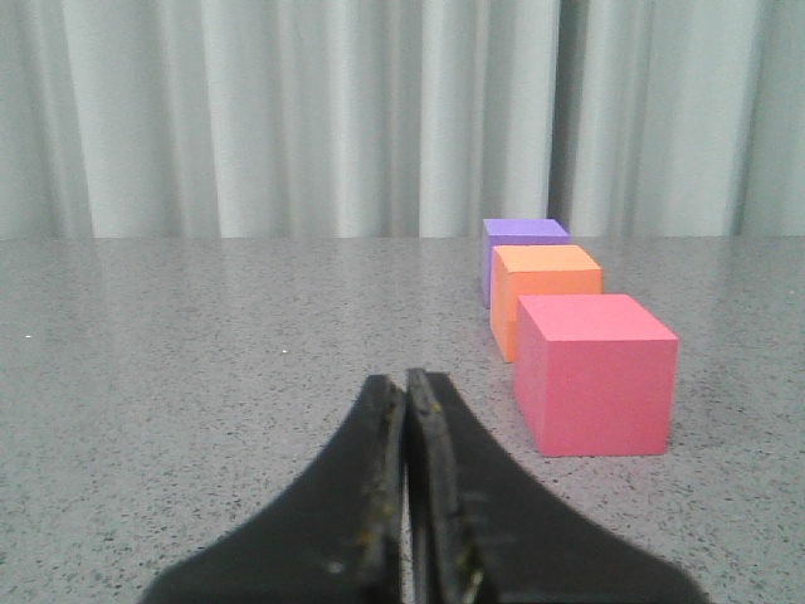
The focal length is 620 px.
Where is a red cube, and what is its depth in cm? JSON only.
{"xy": [596, 357], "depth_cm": 27.6}
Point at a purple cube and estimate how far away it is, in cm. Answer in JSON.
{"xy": [501, 232], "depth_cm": 47.7}
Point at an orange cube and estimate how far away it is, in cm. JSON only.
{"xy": [523, 269], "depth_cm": 37.3}
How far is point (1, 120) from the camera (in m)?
0.676
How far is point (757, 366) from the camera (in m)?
0.382
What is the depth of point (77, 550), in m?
0.235
